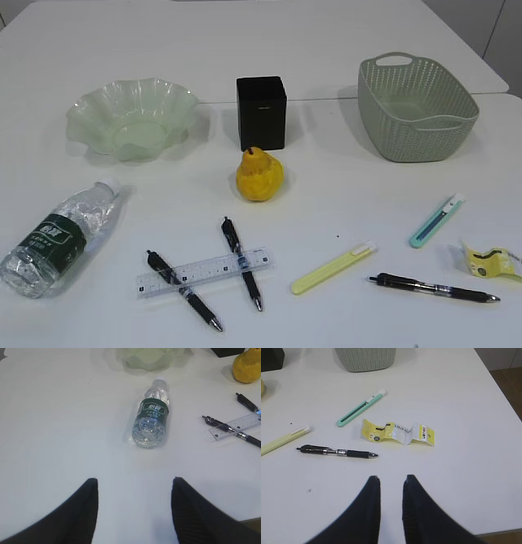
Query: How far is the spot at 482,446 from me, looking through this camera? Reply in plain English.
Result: Roughly 38.9 cm from the viewpoint.
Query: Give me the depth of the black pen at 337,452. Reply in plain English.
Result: Roughly 38.6 cm.
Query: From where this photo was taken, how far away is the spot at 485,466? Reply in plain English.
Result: 36.7 cm, roughly.
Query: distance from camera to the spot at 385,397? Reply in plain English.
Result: About 47.3 cm.
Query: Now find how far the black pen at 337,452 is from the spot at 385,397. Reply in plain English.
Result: I'd say 16.6 cm.
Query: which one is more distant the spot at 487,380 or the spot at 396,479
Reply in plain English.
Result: The spot at 487,380, by depth.
